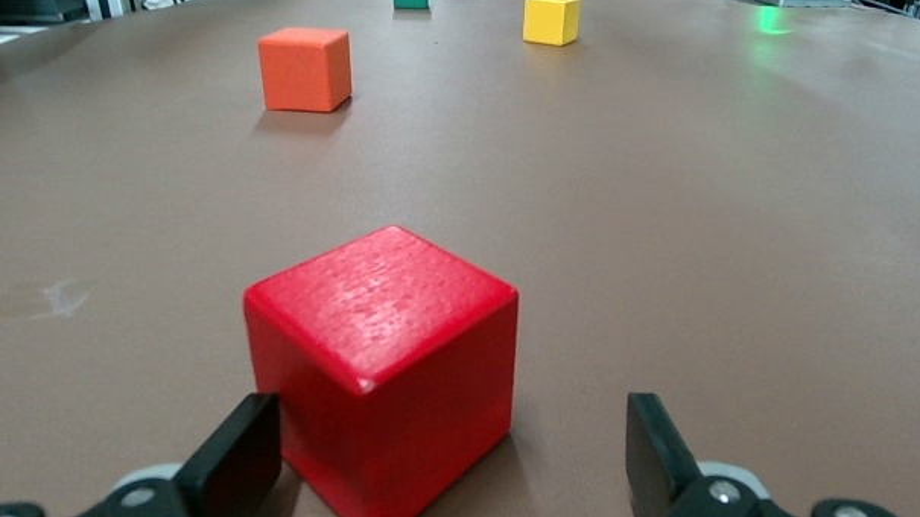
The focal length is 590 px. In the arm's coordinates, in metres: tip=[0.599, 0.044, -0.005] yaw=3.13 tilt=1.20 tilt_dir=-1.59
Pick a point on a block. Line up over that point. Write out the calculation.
Block: pixel (383, 341)
Spot straight below the gripper: (454, 407)
Gap right in the image ≈ -0.013 m
Gap up in the image ≈ -0.024 m, ignoring height (the point only appears above the landing spot because of the viewpoint)
Image right, in the arm's axes = (cos(yaw), sin(yaw)) = (cos(3.13), sin(3.13)) = (-1.000, 0.012)
Image up, in the arm's axes = (-sin(yaw), cos(yaw)) = (-0.012, -1.000)
Move = gap right · image right + gap up · image up = -0.013 · (-1.000, 0.012) + (-0.024) · (-0.012, -1.000) = (0.013, 0.024) m
New position = tip + move = (0.599, 0.044) + (0.013, 0.024) = (0.612, 0.068) m
Distance to move = √(0.013² + 0.024²) = 0.027 m
Already lined up (within 0.02 m)? 0.027 ≥ 0.02, so no
